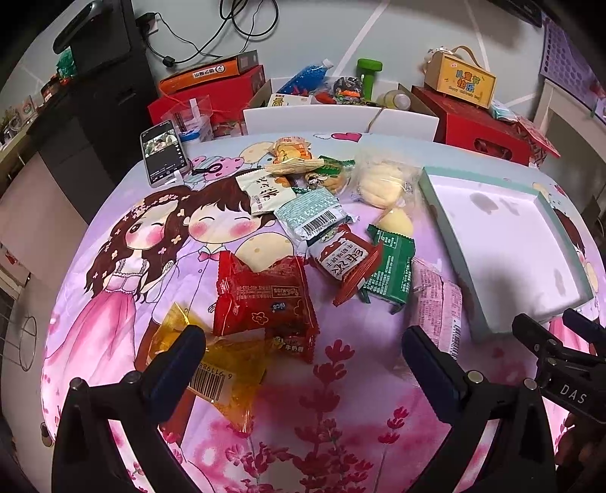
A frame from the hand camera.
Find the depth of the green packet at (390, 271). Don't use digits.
Nineteen centimetres

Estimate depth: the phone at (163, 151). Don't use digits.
Thirty-three centimetres

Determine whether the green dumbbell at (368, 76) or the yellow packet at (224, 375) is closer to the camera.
The yellow packet

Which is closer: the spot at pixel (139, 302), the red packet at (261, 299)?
The red packet at (261, 299)

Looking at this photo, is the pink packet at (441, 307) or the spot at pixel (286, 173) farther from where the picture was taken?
The spot at pixel (286, 173)

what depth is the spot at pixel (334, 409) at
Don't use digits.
Fifteen centimetres

